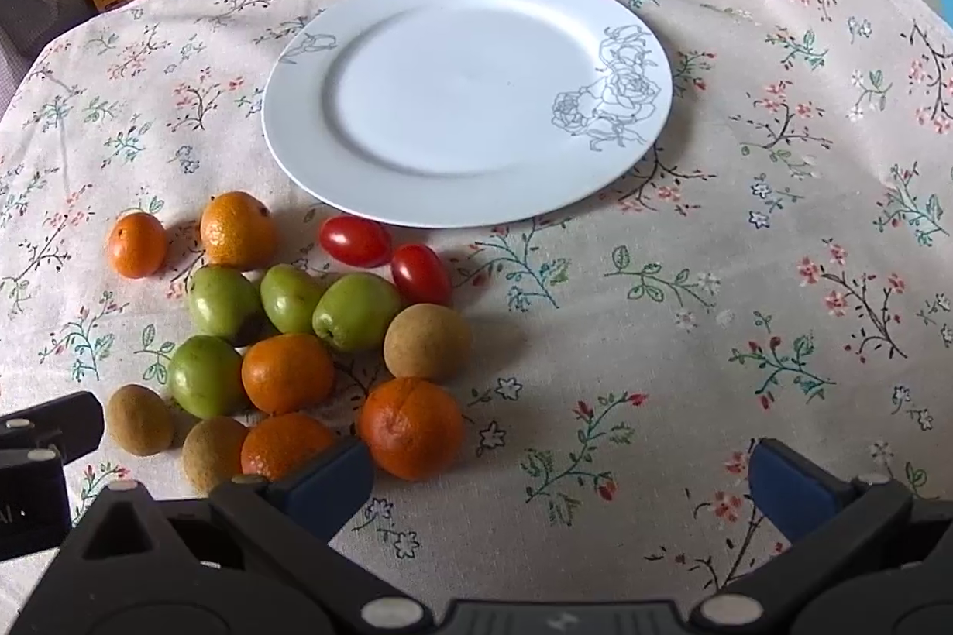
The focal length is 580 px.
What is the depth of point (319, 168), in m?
0.229
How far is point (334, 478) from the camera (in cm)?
10.7
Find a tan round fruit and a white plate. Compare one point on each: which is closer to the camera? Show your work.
Tan round fruit: pixel (428, 337), depth ≈ 18.4 cm
White plate: pixel (467, 96), depth ≈ 26.6 cm
Comparison: 18.4 < 26.6
Answer: tan round fruit
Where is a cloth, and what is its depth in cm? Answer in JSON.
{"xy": [850, 257], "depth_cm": 23.1}
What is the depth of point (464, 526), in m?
0.174
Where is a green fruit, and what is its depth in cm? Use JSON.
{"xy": [356, 309], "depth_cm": 18.7}
